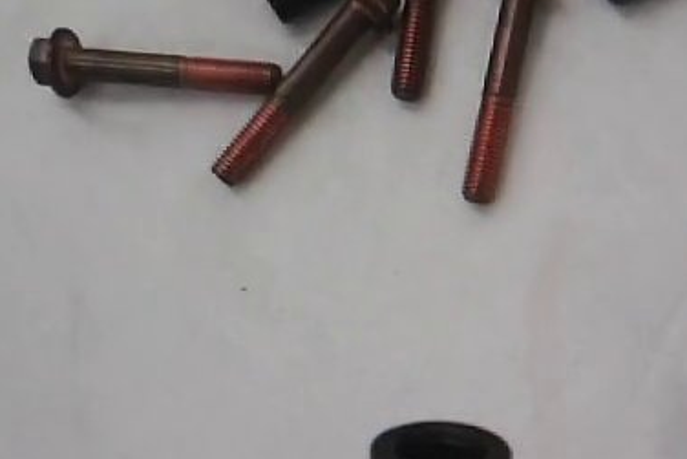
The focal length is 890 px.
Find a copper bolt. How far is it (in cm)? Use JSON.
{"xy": [64, 64], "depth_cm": 26.6}
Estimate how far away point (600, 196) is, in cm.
25.0
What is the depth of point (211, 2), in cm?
27.7
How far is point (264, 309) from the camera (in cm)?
25.6
